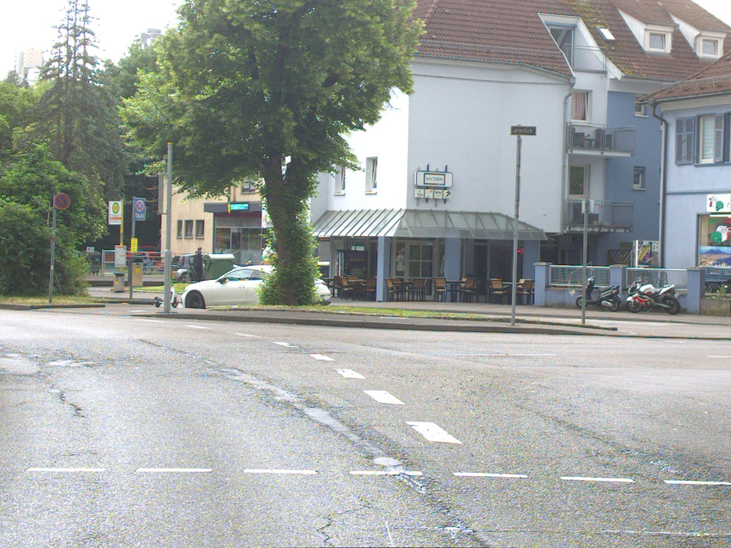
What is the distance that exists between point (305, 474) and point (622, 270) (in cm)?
5105

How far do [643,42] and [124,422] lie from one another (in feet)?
169

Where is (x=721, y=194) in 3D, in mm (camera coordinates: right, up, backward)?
(11928, 2633, -52325)

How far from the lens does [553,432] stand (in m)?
13.5

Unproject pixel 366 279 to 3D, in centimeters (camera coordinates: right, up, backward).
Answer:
(3, -22, -6010)

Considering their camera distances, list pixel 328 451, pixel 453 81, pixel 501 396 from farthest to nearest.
1. pixel 453 81
2. pixel 501 396
3. pixel 328 451

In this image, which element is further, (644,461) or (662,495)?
(644,461)

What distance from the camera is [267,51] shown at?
36.3m

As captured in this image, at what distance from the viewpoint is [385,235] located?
6344 centimetres

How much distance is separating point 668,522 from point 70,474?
12.8ft

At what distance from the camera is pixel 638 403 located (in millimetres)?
16563

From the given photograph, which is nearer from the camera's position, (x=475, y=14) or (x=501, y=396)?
(x=501, y=396)

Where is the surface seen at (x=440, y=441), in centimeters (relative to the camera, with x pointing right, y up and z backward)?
(60, -132, -1242)

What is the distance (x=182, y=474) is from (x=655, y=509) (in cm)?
309

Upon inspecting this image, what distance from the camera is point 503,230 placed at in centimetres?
6022

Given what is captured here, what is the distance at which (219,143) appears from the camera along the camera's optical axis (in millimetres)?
37744

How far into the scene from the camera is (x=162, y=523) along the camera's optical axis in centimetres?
856

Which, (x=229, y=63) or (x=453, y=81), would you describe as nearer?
(x=229, y=63)

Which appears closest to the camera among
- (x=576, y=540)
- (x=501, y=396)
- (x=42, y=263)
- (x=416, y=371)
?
(x=576, y=540)

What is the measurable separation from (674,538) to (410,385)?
944 cm

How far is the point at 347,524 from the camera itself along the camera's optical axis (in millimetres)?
8606

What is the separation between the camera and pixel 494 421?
1419 centimetres

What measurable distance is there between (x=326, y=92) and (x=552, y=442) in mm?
25024
